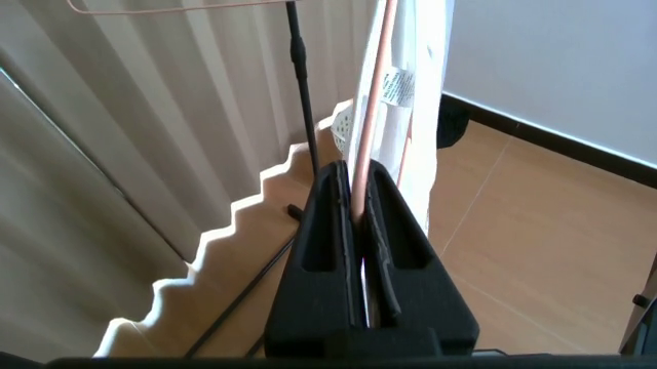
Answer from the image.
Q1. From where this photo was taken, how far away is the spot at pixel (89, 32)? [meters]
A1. 0.75 m.

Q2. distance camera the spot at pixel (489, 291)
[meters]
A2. 1.18 m.

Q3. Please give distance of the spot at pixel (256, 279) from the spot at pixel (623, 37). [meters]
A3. 1.60 m.

